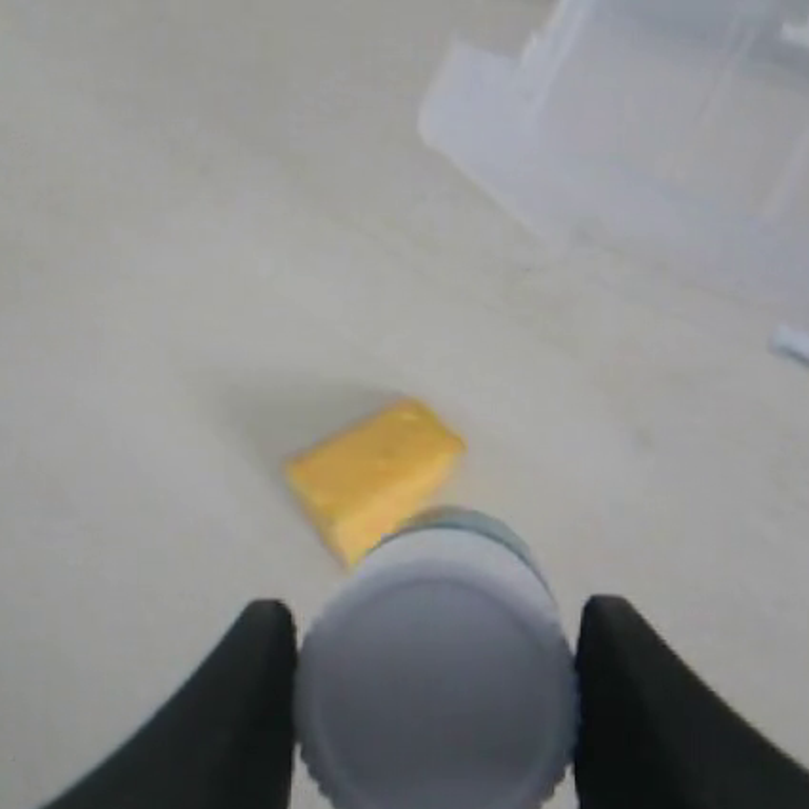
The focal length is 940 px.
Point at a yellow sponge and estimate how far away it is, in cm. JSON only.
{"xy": [358, 484], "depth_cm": 36.8}
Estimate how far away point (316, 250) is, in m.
0.47
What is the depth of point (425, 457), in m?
0.38
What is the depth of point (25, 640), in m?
0.47
